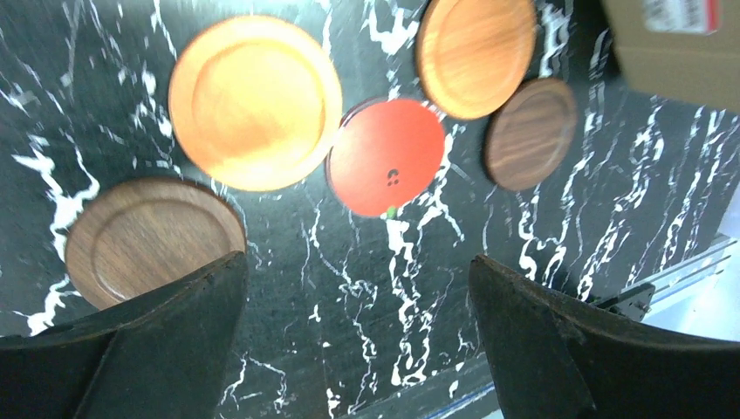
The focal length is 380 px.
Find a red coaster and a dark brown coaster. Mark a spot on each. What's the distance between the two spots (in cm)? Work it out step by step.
Red coaster: pixel (386, 155), depth ≈ 24.8 cm
Dark brown coaster: pixel (152, 240), depth ≈ 20.3 cm
Offset in the image plane ≈ 14.0 cm
Depth offset = 24.8 − 20.3 = 4.5 cm
Distance = √(offset in the image plane² + depth offset²) = √(14.0² + 4.5²) = 14.7 cm
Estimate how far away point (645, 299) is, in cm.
51.7
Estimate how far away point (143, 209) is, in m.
0.194
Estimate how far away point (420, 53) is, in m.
0.226
